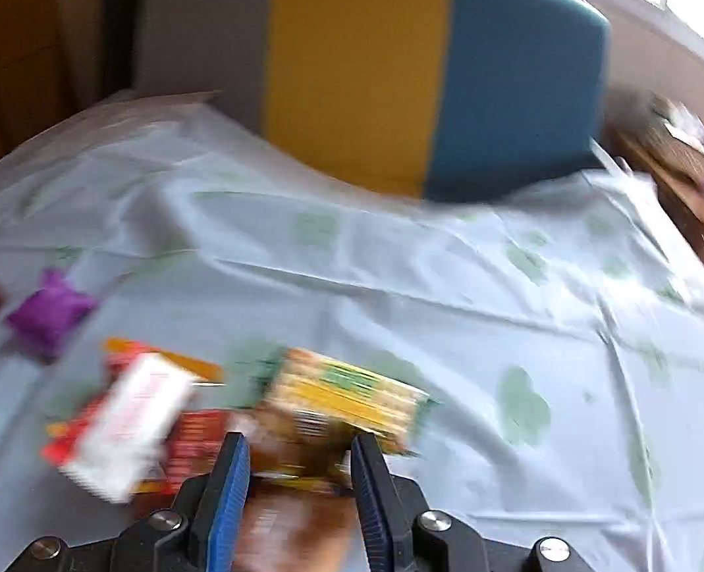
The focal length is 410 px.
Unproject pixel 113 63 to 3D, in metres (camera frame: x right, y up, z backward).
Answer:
(-0.637, 0.662, -0.876)

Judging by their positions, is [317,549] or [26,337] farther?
[26,337]

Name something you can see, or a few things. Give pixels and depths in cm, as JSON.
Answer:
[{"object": "brown snack packet", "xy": [293, 541], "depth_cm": 16.3}]

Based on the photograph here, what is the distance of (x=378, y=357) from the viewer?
0.923ft

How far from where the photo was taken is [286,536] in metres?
0.164

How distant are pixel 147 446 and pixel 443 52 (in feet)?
2.810

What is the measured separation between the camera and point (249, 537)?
16.0cm

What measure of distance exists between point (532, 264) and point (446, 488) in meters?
0.259

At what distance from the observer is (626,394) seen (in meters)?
0.280

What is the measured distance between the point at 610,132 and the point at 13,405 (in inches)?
54.27

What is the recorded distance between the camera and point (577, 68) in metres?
0.692

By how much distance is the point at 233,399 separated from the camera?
0.241 metres

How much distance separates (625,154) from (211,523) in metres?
1.179

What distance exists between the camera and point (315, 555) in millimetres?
159

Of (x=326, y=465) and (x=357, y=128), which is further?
(x=357, y=128)

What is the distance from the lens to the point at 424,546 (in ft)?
0.220

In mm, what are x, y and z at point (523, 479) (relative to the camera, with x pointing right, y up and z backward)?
(115, -119, -222)

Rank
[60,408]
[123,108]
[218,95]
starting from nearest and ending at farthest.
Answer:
[60,408] → [123,108] → [218,95]
